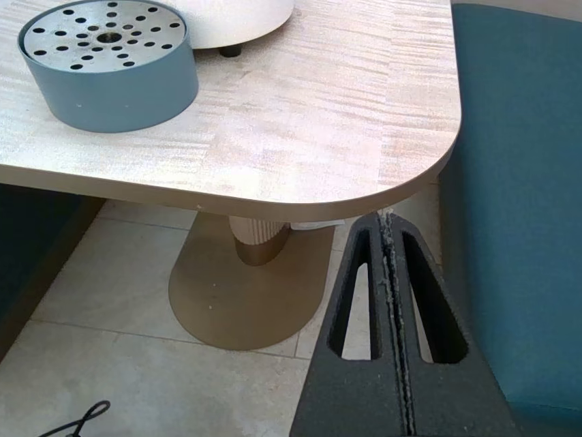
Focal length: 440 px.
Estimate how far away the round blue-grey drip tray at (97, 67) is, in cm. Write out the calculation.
Physical span ≈ 11.5 cm
Opposite edges: (35, 82), (191, 46)
Apparent span = √((191 - 35)² + (82 - 46)²) = 160 px
Depth = focal length · physical span / apparent span = 440 · 11.5 / 160 = 31.6 cm
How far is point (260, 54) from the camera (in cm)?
44.2
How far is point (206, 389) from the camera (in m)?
0.926
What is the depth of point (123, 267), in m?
1.101
